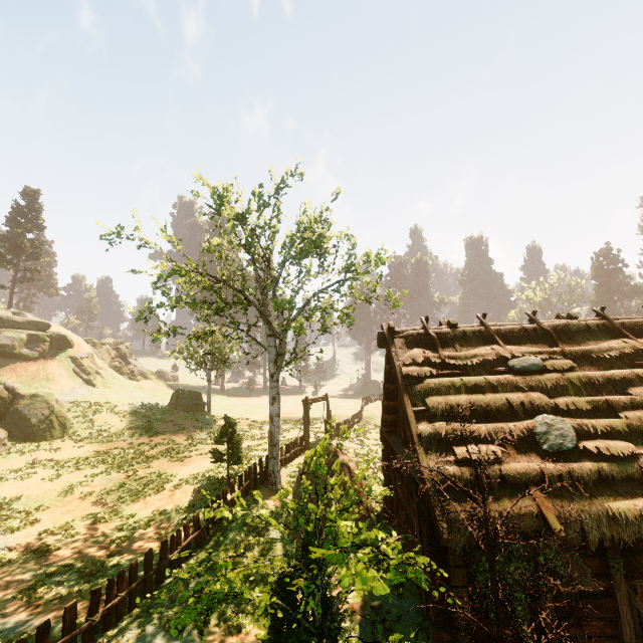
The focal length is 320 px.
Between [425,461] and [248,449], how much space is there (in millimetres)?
19355

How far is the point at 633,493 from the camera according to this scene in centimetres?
656

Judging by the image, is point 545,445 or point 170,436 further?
point 170,436

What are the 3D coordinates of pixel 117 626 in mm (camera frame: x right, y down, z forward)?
(-5505, 8210, 8656)

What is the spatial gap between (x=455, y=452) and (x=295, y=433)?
23.8m

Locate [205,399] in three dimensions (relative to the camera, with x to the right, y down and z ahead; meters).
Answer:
(-17.18, 11.53, 47.59)

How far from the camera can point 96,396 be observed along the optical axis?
33906 mm

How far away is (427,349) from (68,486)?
20.7m

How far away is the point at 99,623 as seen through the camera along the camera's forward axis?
28.9 ft

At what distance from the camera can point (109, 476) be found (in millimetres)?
19141

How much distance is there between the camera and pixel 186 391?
37.7 meters

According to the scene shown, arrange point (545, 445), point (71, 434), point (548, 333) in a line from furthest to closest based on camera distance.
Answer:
point (71, 434) > point (548, 333) > point (545, 445)

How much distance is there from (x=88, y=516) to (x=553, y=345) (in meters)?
21.4

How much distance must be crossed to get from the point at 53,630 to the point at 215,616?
13.9 ft

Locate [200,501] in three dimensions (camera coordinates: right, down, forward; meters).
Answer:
(-5.98, 8.91, 15.89)

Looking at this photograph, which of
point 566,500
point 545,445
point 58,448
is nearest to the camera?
point 566,500

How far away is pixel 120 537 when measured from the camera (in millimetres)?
13500

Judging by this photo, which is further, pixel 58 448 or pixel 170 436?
pixel 170 436

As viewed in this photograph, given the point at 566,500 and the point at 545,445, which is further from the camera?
the point at 545,445

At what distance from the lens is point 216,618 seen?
8914mm

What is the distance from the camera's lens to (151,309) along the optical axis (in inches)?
573

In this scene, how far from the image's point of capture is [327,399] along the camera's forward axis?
26.6m

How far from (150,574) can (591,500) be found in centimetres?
1194
